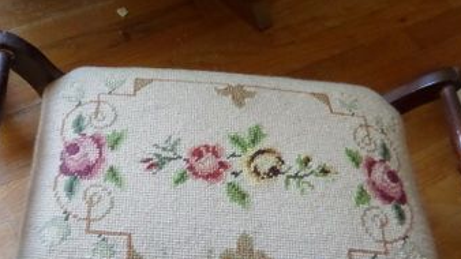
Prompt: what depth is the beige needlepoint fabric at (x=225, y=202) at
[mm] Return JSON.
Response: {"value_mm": 898}

